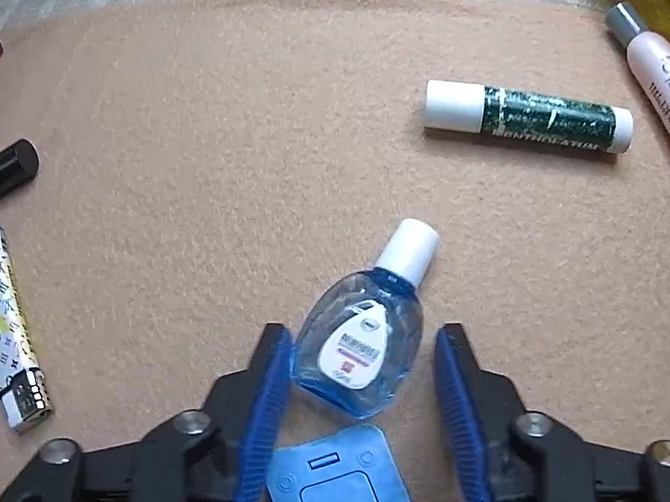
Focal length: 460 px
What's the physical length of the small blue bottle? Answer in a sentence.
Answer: That's around 2.2 inches.
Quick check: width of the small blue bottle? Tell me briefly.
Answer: About 1.1 inches.
